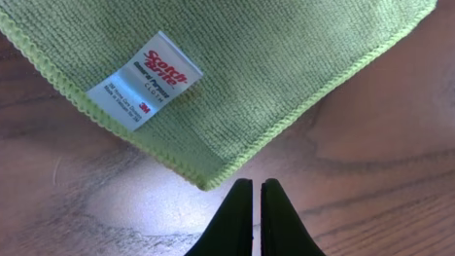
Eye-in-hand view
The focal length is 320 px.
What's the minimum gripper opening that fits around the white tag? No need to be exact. I'd say 0.02 m.
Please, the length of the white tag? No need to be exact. Probably 0.03 m.
